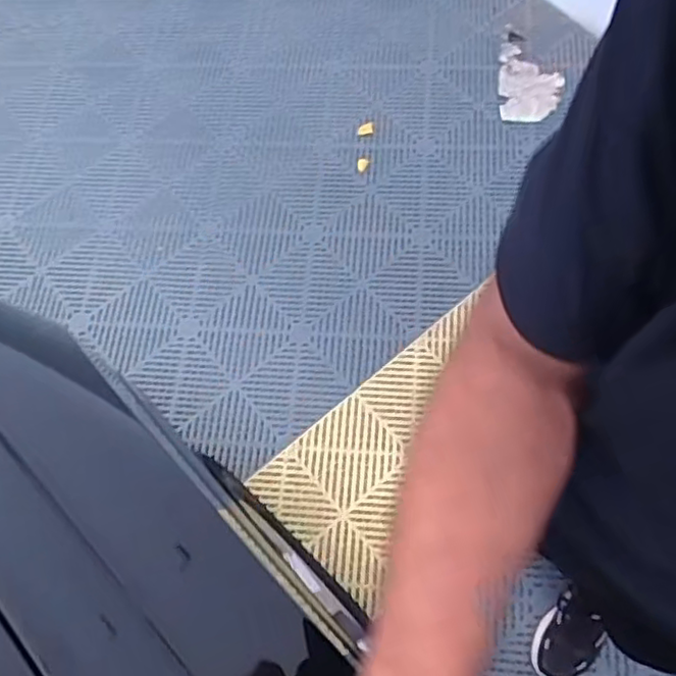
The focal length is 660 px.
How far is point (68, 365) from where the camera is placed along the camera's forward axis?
0.77 meters

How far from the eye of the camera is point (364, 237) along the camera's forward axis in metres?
1.63

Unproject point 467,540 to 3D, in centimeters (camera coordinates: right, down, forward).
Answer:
(7.1, 11.1, 35.9)

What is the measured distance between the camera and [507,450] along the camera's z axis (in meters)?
0.36

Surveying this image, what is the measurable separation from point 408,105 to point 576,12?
0.58 metres

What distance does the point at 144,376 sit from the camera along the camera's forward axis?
1530 millimetres

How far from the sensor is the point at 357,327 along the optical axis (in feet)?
5.07

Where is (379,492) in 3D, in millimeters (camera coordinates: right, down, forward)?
(89, 330, 1402)

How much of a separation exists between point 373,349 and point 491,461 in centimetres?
116.5

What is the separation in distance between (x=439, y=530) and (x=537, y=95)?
1.59 metres

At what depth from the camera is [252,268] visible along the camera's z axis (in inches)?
63.63

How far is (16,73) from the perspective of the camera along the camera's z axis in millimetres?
1856

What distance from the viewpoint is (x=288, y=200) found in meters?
1.68

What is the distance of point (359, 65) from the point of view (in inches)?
70.70

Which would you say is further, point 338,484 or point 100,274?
point 100,274

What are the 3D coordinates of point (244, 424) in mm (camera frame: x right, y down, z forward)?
(-210, 194, 1483)

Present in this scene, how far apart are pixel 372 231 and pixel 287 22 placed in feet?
2.30

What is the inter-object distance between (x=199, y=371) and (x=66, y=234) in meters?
0.53

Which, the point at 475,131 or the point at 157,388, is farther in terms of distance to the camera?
the point at 475,131

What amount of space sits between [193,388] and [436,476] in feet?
3.99

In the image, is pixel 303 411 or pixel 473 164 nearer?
pixel 303 411
